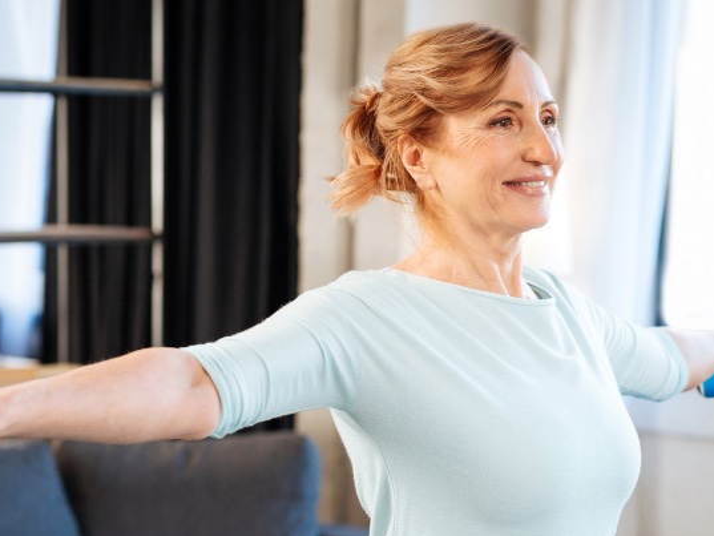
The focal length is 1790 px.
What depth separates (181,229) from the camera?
4991 mm

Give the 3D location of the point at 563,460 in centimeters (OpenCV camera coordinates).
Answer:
(16, 15, 139)

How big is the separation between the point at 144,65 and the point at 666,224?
159 cm

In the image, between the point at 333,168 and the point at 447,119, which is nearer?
the point at 447,119

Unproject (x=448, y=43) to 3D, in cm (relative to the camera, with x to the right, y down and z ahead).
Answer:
(7, -18, 144)

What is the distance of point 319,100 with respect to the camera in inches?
196

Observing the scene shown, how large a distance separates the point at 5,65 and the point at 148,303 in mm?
872

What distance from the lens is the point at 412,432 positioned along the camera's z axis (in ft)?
4.50

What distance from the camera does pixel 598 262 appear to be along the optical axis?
15.0ft

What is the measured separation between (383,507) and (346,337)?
16 centimetres

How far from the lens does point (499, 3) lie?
4.85 m

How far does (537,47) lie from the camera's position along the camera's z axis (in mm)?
4840

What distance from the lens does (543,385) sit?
1.41 meters

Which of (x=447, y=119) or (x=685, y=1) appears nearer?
(x=447, y=119)

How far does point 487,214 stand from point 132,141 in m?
3.87

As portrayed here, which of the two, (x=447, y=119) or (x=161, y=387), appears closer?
(x=161, y=387)

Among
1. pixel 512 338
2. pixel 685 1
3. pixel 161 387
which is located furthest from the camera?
pixel 685 1

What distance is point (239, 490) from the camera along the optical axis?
13.1 ft

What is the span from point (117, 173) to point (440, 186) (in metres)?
3.85

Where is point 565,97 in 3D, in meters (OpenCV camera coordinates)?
(0.55, -0.45, 4.71)

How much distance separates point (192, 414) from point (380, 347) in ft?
0.71

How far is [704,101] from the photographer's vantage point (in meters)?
4.58

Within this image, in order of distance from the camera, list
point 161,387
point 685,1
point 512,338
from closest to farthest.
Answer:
1. point 161,387
2. point 512,338
3. point 685,1
